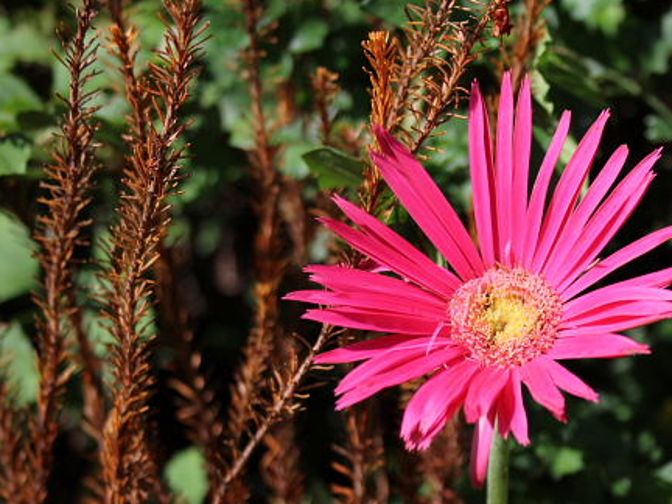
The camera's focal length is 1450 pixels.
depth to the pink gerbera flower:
34 centimetres
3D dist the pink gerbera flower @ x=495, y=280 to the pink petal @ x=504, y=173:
3 centimetres
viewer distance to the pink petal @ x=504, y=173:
32 centimetres
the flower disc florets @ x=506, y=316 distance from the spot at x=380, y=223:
4 centimetres
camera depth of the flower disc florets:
34 centimetres
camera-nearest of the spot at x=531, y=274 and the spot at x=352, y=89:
The spot at x=531, y=274
